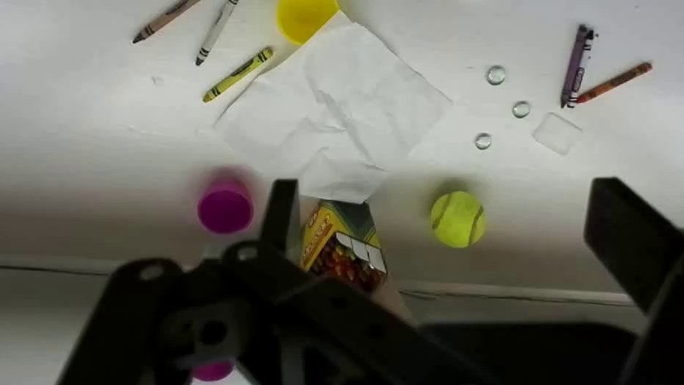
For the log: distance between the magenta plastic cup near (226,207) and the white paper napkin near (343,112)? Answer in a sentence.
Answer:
From the magenta plastic cup near (226,207) to the white paper napkin near (343,112) it is 162 mm.
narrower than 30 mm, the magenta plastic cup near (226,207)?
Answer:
No
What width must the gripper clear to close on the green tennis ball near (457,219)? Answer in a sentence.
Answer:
The estimated width of the green tennis ball near (457,219) is 63 mm.
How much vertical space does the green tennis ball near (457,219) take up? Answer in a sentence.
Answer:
The green tennis ball near (457,219) stands 35 mm high.
